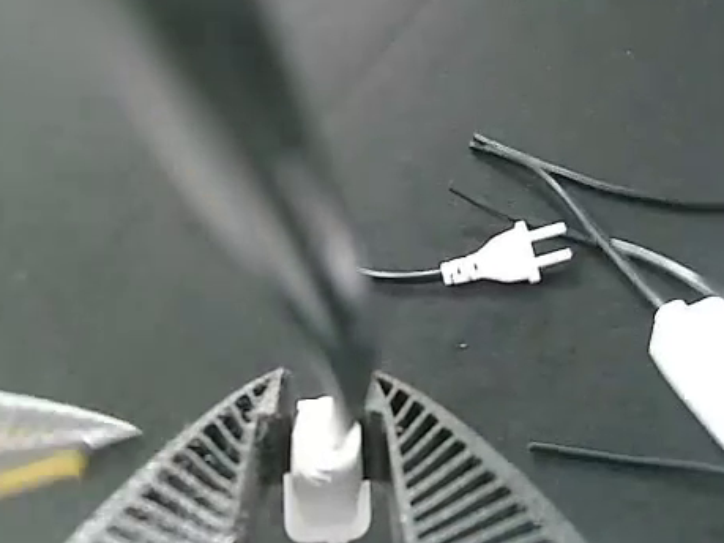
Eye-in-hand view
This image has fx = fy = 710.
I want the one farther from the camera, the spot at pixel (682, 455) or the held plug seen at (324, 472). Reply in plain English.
Between the spot at pixel (682, 455) and the held plug seen at (324, 472), the greater distance from the camera belongs to the spot at pixel (682, 455).

